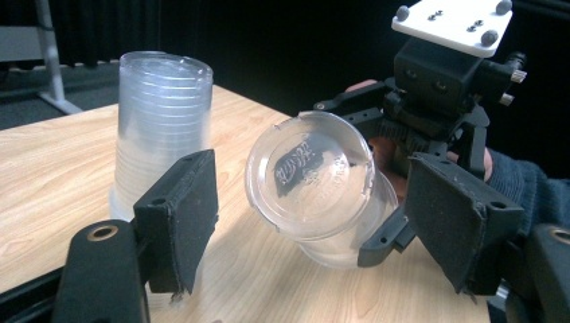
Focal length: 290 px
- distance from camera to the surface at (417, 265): 0.342 m
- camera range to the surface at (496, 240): 0.069 m
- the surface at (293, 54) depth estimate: 1.020 m
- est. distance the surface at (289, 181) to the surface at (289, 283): 0.199 m
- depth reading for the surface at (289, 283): 0.278 m
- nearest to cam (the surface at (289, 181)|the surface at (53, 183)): the surface at (289, 181)
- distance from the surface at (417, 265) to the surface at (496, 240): 0.311 m
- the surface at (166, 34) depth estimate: 1.414 m
